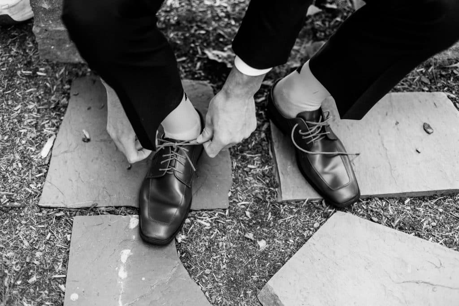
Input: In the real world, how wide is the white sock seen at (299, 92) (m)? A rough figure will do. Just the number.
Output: 0.08
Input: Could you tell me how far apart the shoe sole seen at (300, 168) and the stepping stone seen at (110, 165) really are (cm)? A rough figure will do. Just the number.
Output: 40
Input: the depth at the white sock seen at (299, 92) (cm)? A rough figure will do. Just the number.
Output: 100
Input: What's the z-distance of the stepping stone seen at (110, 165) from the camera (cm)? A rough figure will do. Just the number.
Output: 104
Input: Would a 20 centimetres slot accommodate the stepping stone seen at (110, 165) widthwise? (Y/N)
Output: N
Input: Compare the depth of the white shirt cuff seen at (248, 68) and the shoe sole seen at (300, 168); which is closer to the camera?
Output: white shirt cuff
